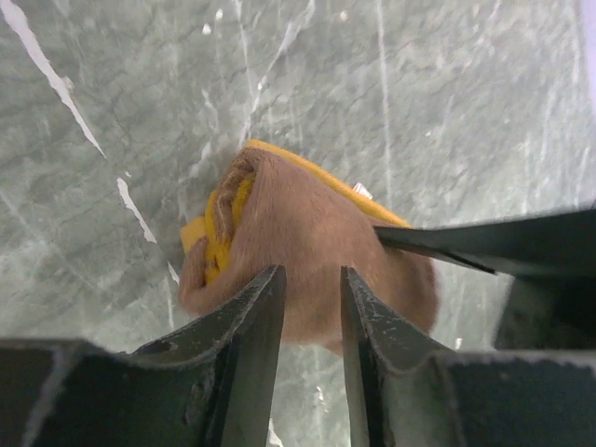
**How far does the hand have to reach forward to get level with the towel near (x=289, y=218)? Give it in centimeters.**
2.2 centimeters

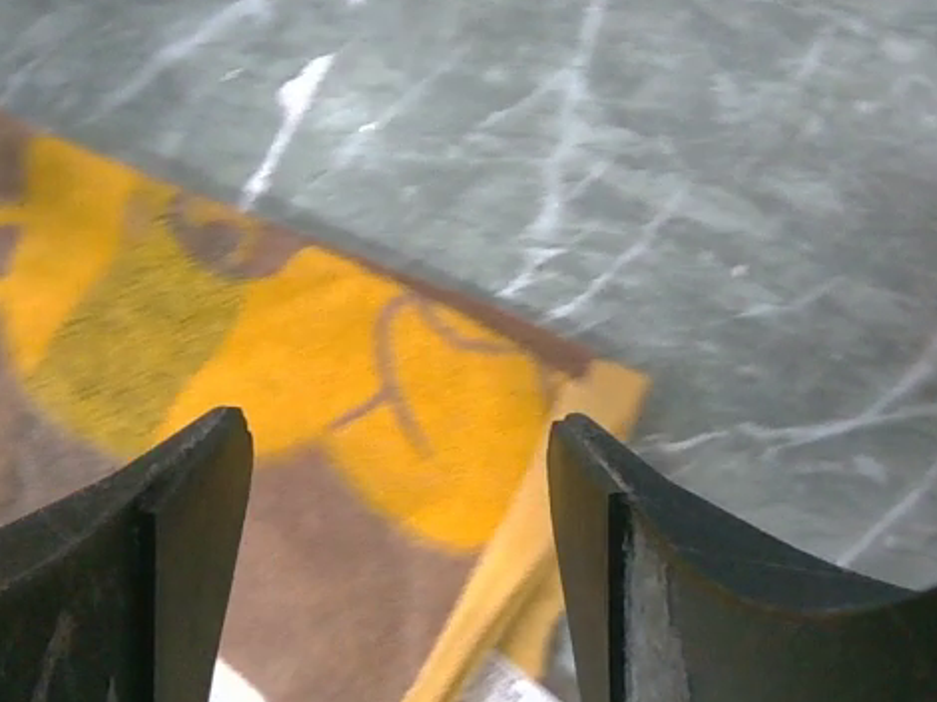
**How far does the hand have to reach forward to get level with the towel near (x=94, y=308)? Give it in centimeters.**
9.0 centimeters

